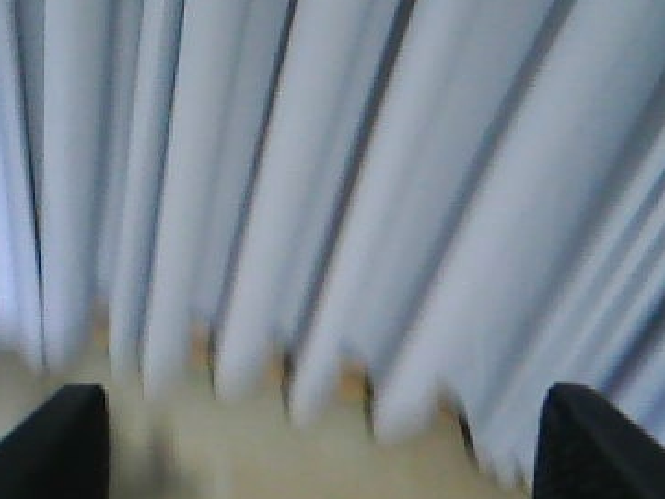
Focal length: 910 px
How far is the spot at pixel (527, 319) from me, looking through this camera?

Depth: 43.1 inches.

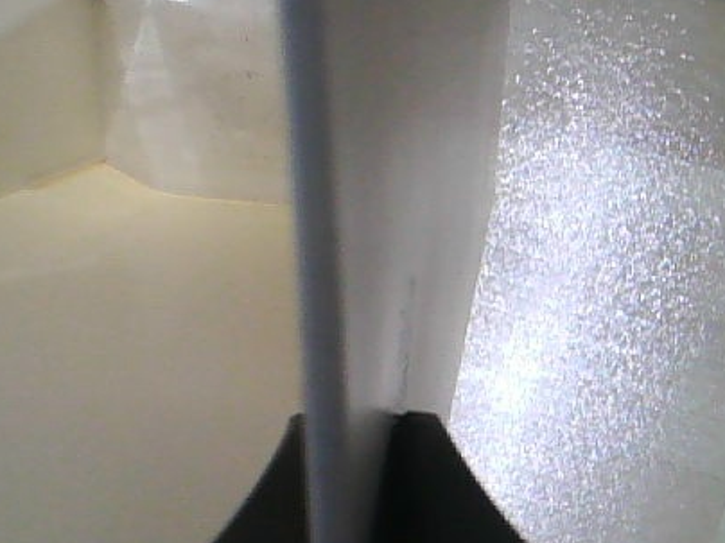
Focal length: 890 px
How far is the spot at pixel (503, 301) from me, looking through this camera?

Depth: 28.1 inches.

